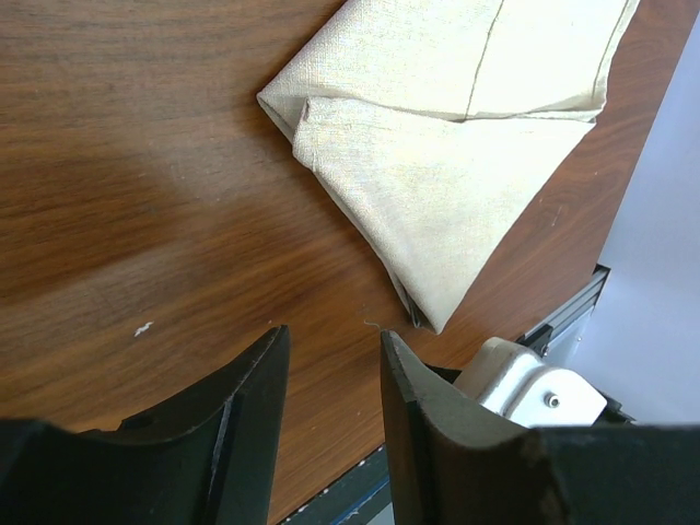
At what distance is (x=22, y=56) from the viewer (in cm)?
12.0

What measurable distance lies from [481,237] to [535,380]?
192 millimetres

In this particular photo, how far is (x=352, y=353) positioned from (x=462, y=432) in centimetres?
23.8

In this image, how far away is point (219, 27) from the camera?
152mm

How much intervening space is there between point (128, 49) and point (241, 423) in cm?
12.5

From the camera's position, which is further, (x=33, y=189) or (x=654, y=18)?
(x=654, y=18)

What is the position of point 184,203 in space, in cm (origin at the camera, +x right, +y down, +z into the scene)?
(-7.0, -2.5, 17.1)

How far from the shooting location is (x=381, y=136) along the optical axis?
0.731 feet

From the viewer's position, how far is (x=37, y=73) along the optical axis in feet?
0.41

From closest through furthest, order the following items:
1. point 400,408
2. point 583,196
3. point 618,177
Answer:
point 400,408
point 583,196
point 618,177

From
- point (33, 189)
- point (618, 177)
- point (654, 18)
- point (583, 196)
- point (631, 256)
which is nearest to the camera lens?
point (33, 189)

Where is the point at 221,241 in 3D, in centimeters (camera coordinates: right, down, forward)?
(-6.1, -1.1, 19.0)

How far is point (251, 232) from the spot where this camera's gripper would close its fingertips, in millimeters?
77

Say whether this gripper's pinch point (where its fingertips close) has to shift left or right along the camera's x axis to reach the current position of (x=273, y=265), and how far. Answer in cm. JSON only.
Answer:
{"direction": "left", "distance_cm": 3.4}

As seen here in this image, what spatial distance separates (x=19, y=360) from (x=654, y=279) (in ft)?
2.54

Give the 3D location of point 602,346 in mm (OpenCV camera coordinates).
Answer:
(440, 144, 759)

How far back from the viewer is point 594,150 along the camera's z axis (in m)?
0.45

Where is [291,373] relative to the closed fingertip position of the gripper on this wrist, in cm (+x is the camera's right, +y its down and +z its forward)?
(-3.3, 4.2, 11.7)

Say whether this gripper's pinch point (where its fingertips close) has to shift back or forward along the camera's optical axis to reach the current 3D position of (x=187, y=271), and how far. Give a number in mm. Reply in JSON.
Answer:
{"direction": "forward", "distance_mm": 37}

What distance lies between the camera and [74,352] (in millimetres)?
166

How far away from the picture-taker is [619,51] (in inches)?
15.29

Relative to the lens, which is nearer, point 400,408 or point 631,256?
point 400,408

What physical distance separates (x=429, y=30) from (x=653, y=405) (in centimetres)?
77.9

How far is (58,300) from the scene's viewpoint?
0.506 feet

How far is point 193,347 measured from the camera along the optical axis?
205 mm

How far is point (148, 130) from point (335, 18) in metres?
0.09

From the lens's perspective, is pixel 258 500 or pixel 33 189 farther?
pixel 33 189
